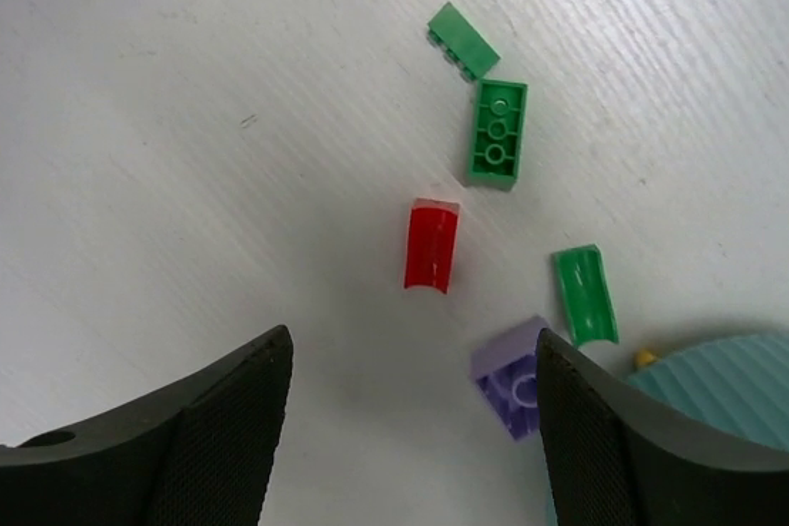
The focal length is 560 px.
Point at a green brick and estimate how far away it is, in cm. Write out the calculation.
Position in the image: (499, 100)
Opposite edges: (473, 131), (522, 137)
Span in pixels = sqrt((522 - 473)^2 + (137 - 131)^2) = 49 px
Physical span: about 1.6 cm
Distance from the camera = focal length * physical span / span in pixels = 560 * 1.6 / 49 = 18.3 cm
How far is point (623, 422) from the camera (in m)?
0.085
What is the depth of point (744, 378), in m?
0.166
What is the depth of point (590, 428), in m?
0.095
